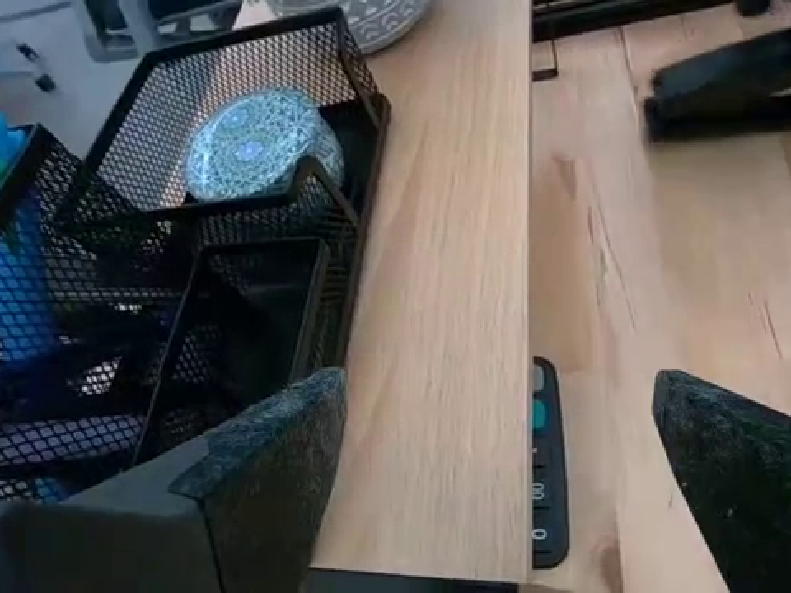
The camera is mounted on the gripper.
The side offset from the fingertips to the blue-grey disc works out to 8.6 centimetres to the left.
In the wrist view, the vertical jog that puts the tool tip in line with the blue-grey disc is 4.1 centimetres up.
Ignoring sideways offset, the blue-grey disc is ahead of the fingertips along the gripper's axis by 12.0 centimetres.
